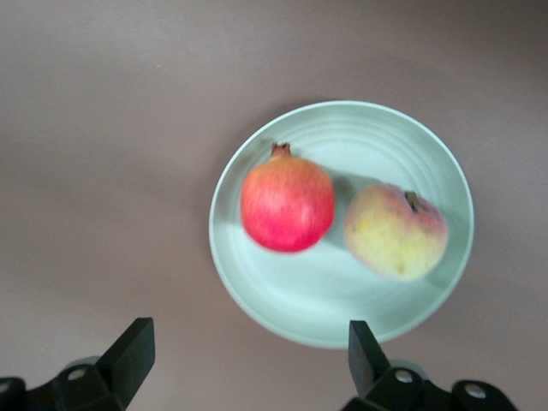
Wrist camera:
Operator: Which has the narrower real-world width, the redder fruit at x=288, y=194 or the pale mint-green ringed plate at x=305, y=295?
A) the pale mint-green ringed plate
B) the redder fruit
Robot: B)
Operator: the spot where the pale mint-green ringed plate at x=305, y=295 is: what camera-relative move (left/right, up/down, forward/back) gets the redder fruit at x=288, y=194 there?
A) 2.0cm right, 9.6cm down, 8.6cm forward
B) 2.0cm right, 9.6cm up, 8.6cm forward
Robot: A)
